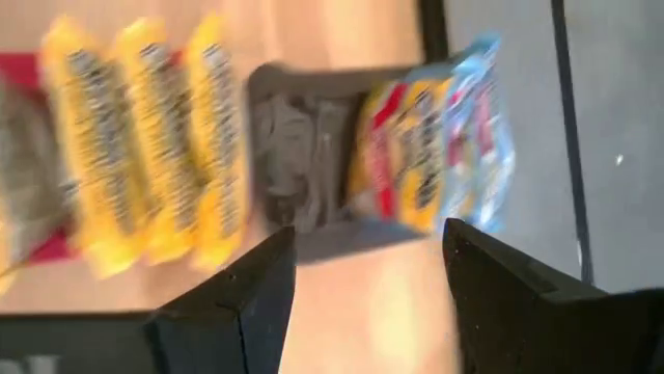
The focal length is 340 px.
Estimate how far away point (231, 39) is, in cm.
28.4
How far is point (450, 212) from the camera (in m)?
0.225
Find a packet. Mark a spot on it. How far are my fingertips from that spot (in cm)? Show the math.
Where the fingertips would meet: pixel (363, 245), depth ≈ 10.9 cm
Packet: pixel (218, 129), depth ≈ 18.5 cm
Ahead = object depth − fingertip depth = 18.5 − 10.9 = 7.6 cm
Right of the fingertips ≈ -7.2 cm
Down from the fingertips ≈ -5.0 cm
Straight-line distance = √(ahead² + right² + down²) = √(7.6² + (-7.2)² + (-5.0)²) = 11.6 cm
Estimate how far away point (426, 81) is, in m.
0.222
